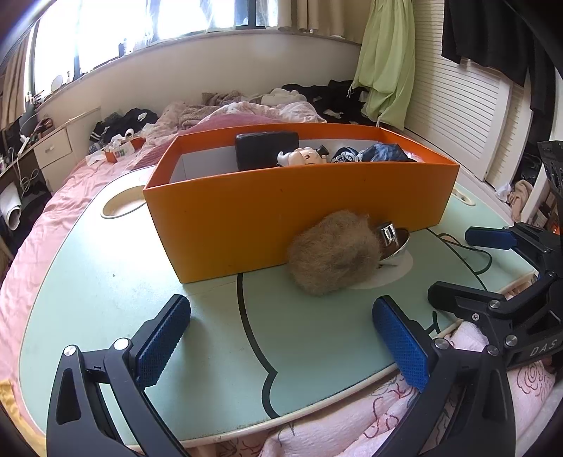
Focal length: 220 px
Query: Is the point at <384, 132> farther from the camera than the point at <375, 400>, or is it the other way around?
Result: the point at <384, 132>
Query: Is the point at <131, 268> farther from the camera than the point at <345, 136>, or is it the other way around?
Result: the point at <345, 136>
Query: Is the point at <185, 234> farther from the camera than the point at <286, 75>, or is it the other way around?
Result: the point at <286, 75>
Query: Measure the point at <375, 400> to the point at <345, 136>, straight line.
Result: roughly 247 millimeters
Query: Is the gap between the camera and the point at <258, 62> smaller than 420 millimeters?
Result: no
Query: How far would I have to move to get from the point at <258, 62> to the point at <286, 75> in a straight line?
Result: roughly 199 millimeters
